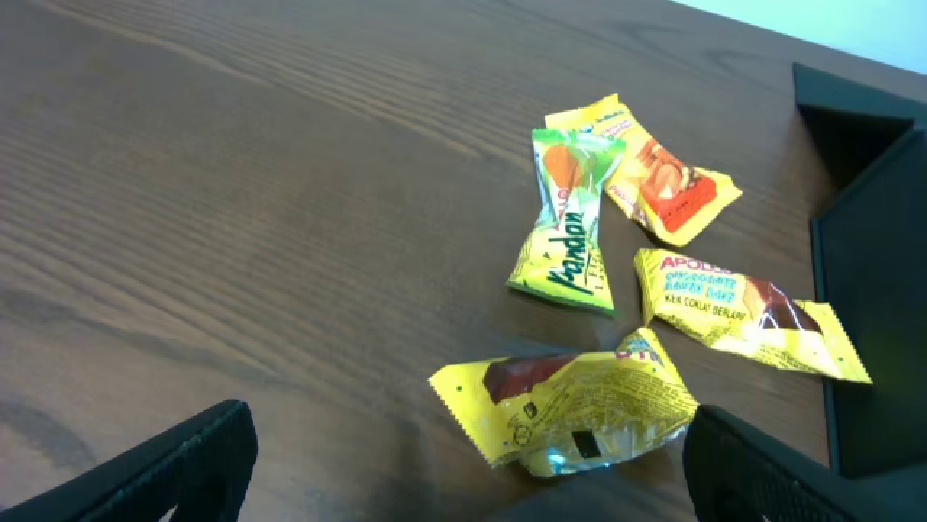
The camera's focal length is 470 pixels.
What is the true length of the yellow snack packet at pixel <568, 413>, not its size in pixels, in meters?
Roughly 0.091 meters
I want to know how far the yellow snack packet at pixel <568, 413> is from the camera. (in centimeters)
Roughly 18.2 centimeters
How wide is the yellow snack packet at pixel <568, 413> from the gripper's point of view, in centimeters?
Roughly 4.6 centimeters
